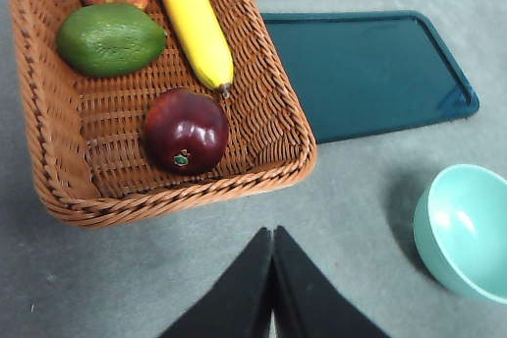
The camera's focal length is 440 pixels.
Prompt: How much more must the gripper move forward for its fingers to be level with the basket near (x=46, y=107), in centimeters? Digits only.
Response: 17.4

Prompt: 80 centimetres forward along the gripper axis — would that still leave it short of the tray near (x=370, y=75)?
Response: No.

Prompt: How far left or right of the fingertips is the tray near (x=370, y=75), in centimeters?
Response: right 10.9

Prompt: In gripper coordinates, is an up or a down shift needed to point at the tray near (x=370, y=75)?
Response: down

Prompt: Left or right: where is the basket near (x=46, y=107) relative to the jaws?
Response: left

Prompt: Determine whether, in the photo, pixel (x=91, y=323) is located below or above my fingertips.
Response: Below.

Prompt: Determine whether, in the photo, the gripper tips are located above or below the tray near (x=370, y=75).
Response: Below.

